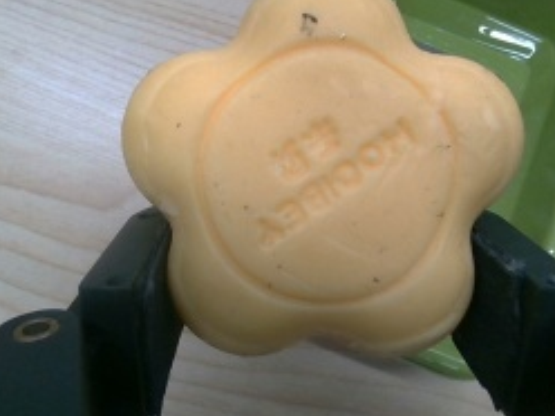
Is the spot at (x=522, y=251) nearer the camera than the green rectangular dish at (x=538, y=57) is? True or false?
true
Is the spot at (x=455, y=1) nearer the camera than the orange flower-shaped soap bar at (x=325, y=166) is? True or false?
false
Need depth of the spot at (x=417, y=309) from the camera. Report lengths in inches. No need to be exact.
3
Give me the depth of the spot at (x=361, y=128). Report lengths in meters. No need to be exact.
0.07
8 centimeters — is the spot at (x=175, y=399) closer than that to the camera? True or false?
false
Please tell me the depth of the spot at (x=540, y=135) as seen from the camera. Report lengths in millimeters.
168
